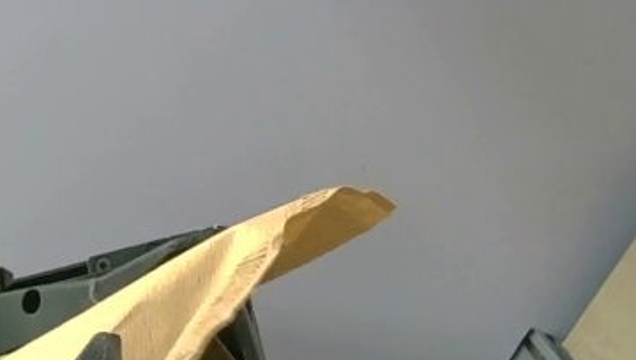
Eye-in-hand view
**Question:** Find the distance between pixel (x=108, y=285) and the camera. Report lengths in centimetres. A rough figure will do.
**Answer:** Roughly 19 cm.

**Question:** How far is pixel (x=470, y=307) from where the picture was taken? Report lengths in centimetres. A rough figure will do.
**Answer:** Depth: 73 cm.

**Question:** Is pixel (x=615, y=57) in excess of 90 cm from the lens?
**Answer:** no

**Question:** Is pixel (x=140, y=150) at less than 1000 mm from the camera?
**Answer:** yes

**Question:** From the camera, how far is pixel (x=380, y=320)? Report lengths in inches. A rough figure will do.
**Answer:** The camera is 29 in from pixel (x=380, y=320).

